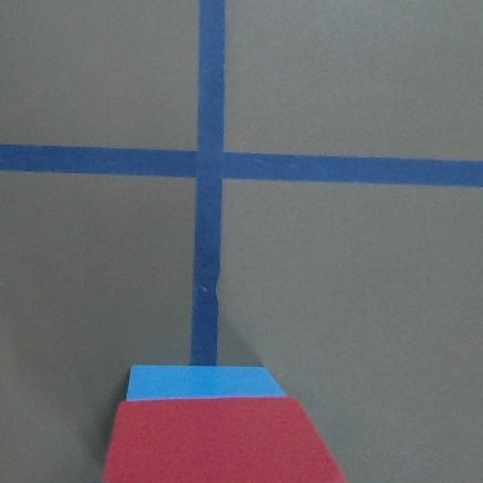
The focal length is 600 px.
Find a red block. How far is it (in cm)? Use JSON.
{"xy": [189, 446], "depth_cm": 14.4}
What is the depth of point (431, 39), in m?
0.233
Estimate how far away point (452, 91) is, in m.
0.232
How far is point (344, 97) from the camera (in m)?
0.231
